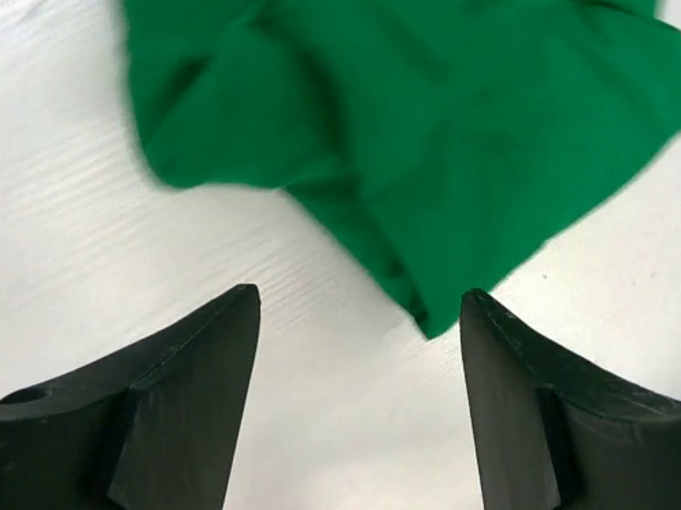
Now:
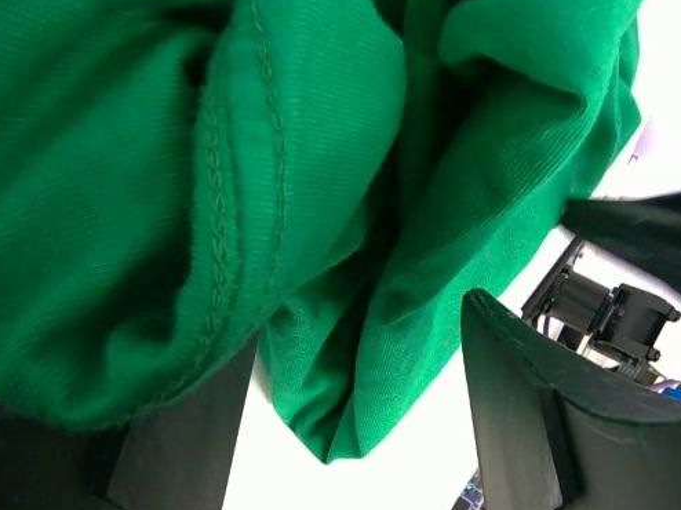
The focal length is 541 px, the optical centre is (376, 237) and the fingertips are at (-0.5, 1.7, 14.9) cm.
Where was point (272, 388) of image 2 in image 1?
[361, 262]
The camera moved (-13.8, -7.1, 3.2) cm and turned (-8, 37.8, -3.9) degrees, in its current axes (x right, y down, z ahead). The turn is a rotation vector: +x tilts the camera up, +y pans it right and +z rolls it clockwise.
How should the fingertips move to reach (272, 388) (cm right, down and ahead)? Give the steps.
Match in image 1: (361, 262)
Lens distortion: small
With the camera's turn undone = (361, 262) rotated by (8, -37.8, 3.9) degrees = (-69, 163)
Shift in x = -69 - 272 = -341 px
Pixels from centre = -69 - 376 = -445 px
Depth = (focal length * move right - pixels from centre * move ahead) / shift = (541 * (-13.8) - (-445) * 3.2) / (-341) = (-7465.8 - (-1424)) / (-341) = -6041.8 / (-341) = 17.7 cm
Right of the camera = (x - centre x) * depth / focal length = (272 - 376) * 17.7 / 541 = -3.4 cm
Down from the camera = (y - centre y) * depth / focal length = (388 - 237) * 17.7 / 541 = 4.9 cm
From the fingertips = (right, down, depth) - fingertips = (-3.4, 4.9, 17.7) - (-0.5, 1.7, 14.9) = (-2.9, 3.2, 2.8) cm
If I closed now, would that point be between the fingertips? no
